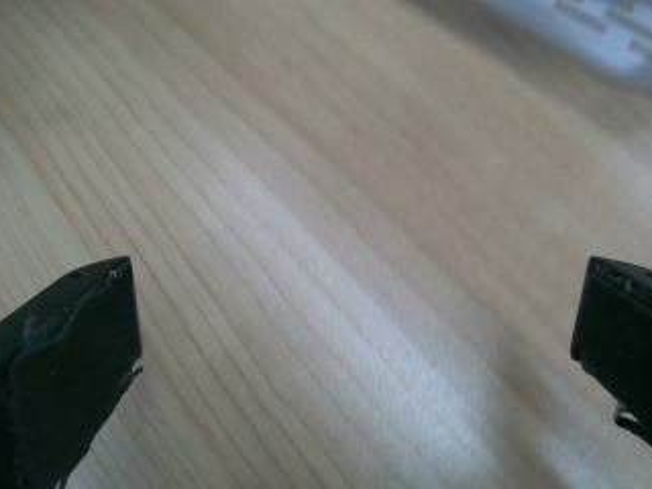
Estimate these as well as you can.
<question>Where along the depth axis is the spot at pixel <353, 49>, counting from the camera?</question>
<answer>16.8 centimetres</answer>
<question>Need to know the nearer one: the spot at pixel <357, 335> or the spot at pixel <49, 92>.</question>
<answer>the spot at pixel <357, 335></answer>
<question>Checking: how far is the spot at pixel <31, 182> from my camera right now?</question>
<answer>14.3 centimetres</answer>
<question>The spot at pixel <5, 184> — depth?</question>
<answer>14.3 centimetres</answer>
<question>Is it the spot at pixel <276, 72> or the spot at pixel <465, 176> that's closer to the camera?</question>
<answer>the spot at pixel <465, 176></answer>
